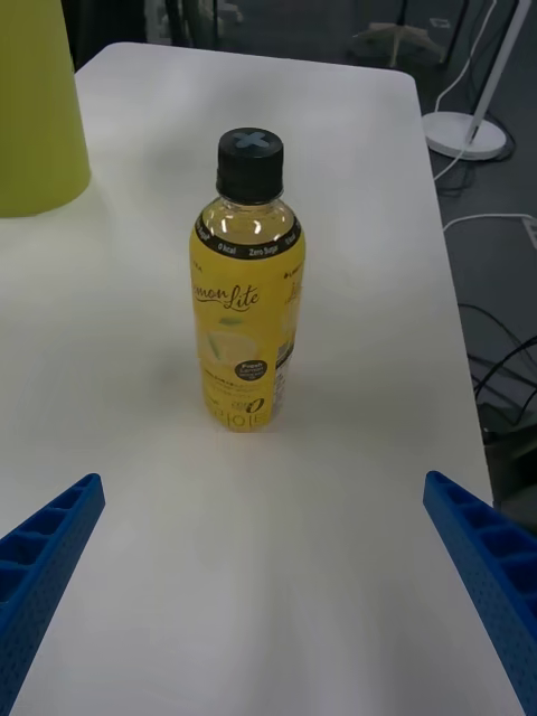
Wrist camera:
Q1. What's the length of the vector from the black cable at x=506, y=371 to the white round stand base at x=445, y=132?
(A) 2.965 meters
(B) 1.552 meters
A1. B

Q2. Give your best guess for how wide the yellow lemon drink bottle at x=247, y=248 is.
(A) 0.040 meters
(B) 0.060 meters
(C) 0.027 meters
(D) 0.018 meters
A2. B

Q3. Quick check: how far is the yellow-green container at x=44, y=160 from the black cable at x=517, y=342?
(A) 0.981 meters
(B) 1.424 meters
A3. B

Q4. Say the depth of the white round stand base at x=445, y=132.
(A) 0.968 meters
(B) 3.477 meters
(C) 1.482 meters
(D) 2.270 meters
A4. D

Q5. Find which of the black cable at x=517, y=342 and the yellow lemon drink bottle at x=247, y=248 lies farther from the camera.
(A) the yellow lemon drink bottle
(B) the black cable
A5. B

